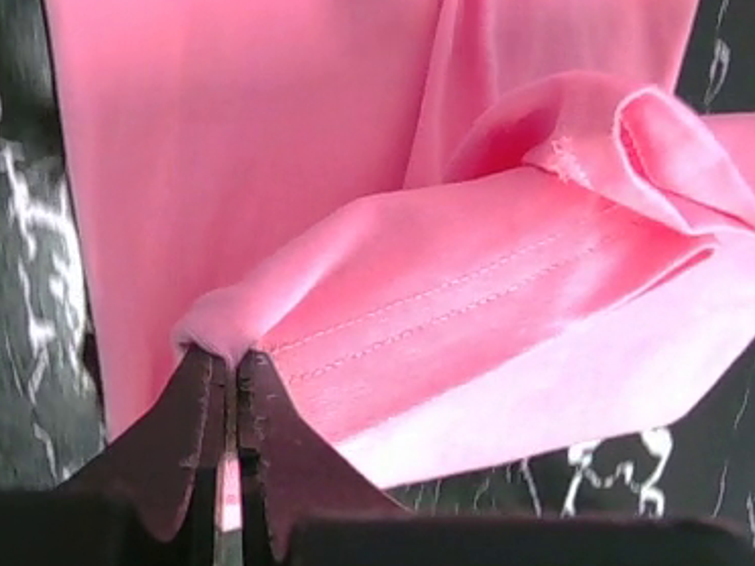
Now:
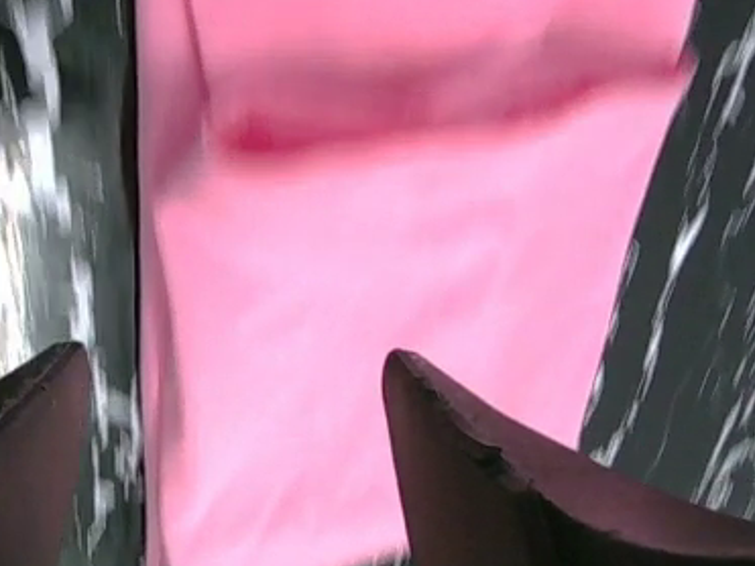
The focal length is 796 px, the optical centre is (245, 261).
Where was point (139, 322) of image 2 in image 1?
[58, 93]
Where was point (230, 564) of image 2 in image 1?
hidden
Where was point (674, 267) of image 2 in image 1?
out of view
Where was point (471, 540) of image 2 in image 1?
on the gripper
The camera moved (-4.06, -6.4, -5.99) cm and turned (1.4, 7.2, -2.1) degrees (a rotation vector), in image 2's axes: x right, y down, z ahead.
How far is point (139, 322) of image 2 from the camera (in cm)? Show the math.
Same point in image 1: (58, 93)
Lens distortion: small
Corrected for the turn = (58, 93) rotated by (-1.4, -7.2, 2.1) degrees = (-44, 98)
Disparity in y = 98 - 322 = -224 px
Pixels from centre = 98 - 261 = -163 px
Depth = (focal length * move down - pixels from centre * move ahead) / disparity = (796 * (-6.4) - (-163) * (-5.99)) / (-224) = (-5094.4 - 976.37) / (-224) = -6070.77 / (-224) = 27.1 cm
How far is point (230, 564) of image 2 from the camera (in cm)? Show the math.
Same point in image 1: hidden, so can't triangulate
Estimated depth ~ 31.7 cm
